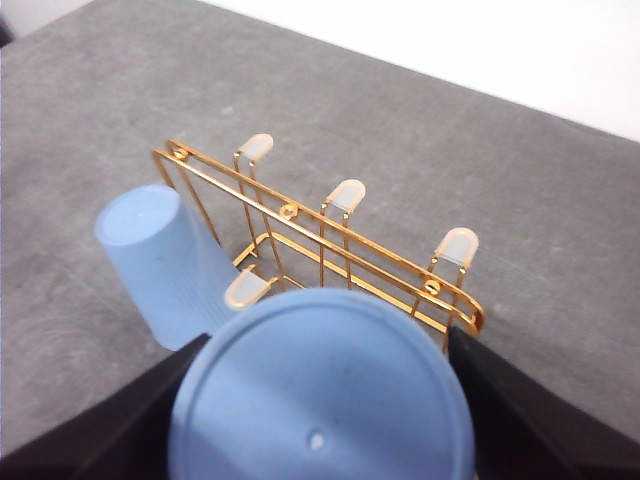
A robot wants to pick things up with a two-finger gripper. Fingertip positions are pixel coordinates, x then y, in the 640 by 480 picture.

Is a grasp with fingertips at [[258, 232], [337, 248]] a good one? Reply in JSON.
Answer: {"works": false, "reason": "too_narrow"}

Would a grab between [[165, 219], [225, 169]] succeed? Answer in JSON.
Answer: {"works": false, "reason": "off_balance"}

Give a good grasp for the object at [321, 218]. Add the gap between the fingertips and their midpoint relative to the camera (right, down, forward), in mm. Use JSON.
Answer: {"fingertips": [[266, 265], [374, 237]], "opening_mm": 67, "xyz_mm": [-4, 8, 272]}

